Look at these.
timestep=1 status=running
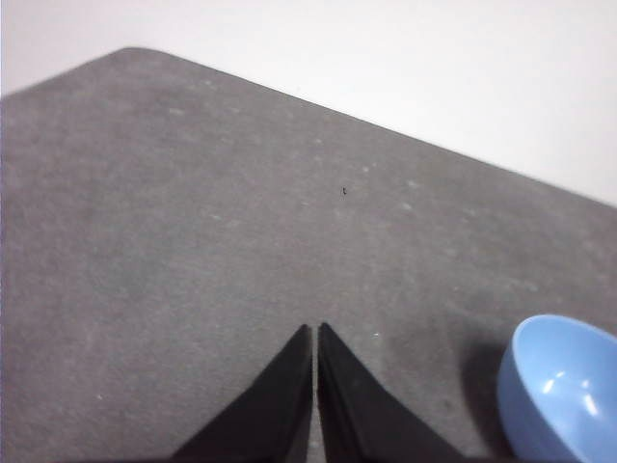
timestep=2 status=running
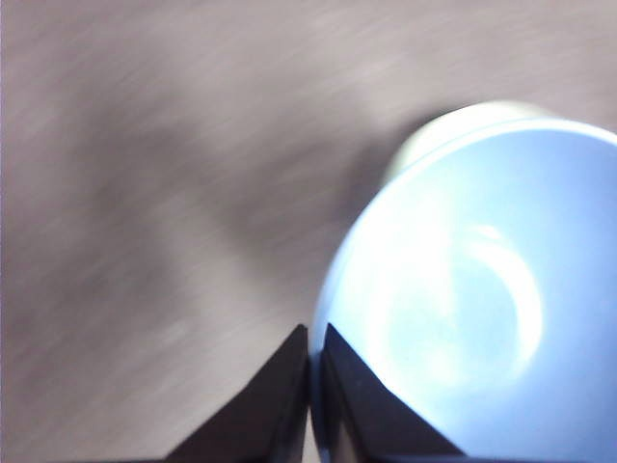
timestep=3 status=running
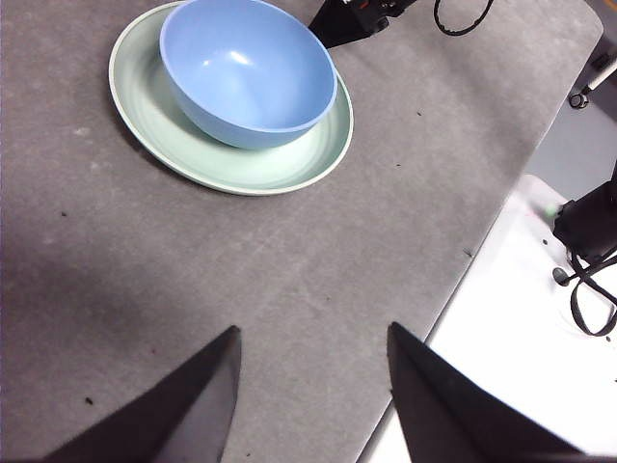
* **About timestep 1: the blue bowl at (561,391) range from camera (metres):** 0.302
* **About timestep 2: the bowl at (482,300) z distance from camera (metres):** 0.166
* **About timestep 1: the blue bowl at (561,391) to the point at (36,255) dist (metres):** 0.355
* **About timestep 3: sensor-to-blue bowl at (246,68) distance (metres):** 0.401
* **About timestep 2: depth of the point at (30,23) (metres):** 0.289
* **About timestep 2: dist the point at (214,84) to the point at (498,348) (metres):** 0.254
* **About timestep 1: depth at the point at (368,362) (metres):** 0.289
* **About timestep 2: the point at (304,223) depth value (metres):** 0.308
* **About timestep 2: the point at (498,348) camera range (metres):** 0.166
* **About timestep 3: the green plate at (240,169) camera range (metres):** 0.357
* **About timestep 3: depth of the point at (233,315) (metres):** 0.309
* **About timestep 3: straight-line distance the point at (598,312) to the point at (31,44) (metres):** 0.562
